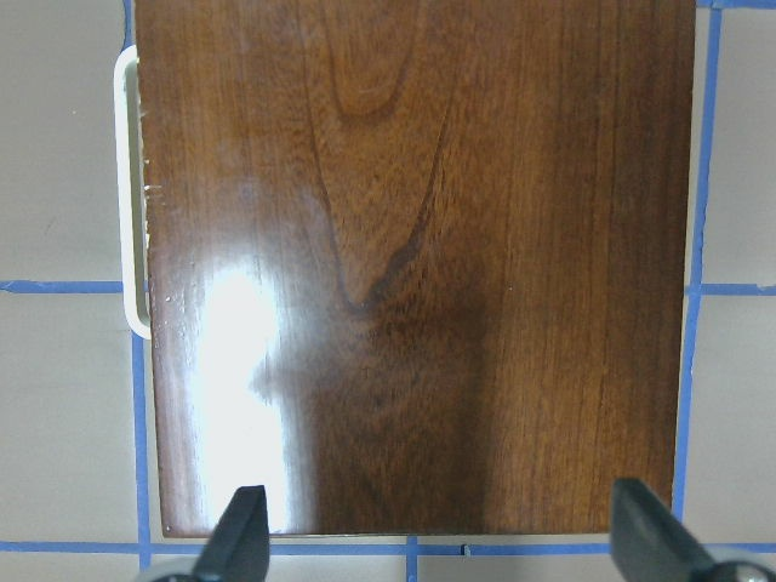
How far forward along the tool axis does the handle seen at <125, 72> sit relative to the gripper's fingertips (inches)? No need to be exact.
7 in
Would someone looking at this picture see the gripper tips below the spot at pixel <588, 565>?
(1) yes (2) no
2
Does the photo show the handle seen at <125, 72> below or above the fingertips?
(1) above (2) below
1
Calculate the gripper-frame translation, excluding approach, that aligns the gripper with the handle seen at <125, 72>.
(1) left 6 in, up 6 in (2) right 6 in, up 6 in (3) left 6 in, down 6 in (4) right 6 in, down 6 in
1
